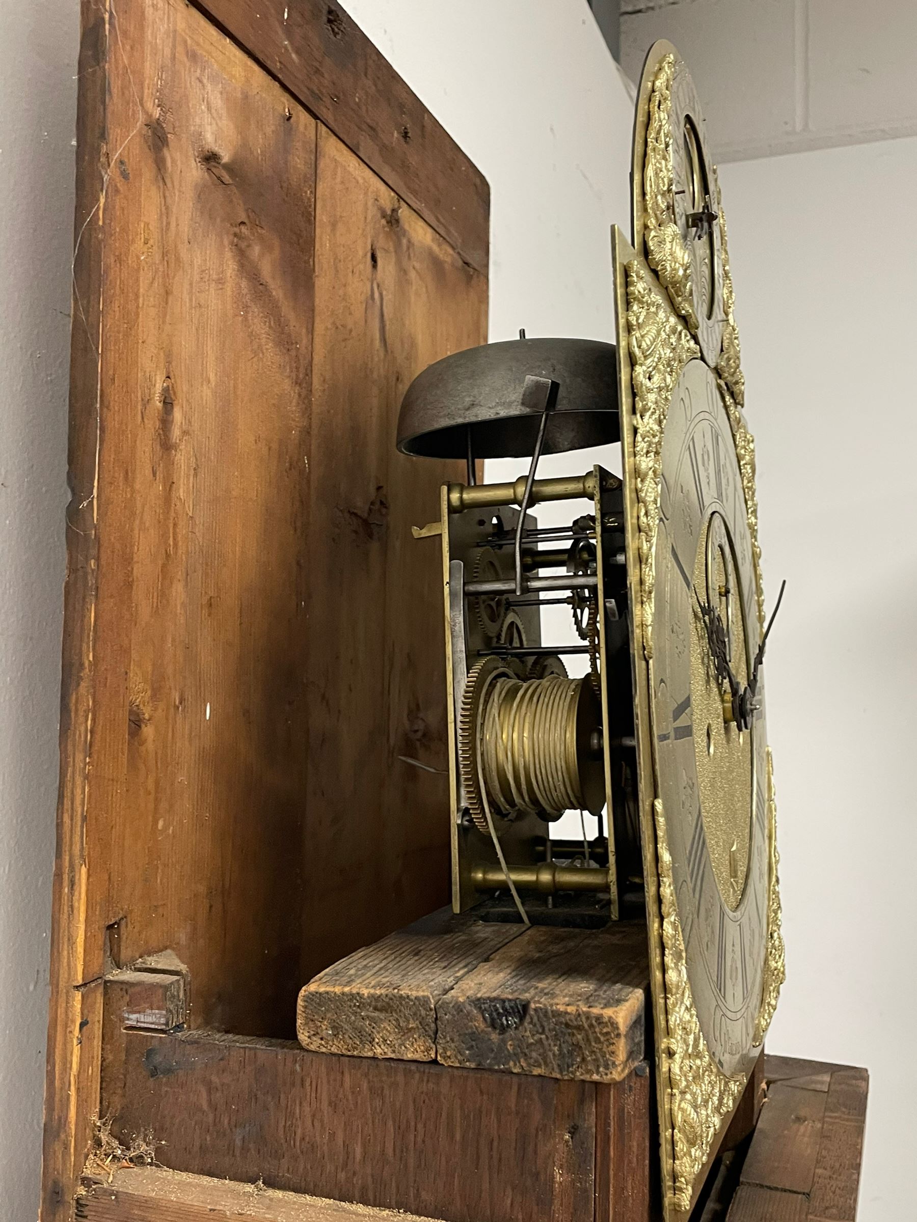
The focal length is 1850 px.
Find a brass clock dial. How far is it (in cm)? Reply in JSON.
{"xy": [703, 721], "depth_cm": 67.9}
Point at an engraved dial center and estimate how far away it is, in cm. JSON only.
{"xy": [720, 732], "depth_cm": 71.1}
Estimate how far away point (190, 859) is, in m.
0.64
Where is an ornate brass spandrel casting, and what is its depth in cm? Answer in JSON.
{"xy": [686, 1048], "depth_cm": 60.3}
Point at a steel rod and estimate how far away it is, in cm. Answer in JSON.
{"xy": [532, 650], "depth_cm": 71.6}
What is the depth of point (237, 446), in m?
0.67
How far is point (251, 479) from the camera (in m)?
0.68
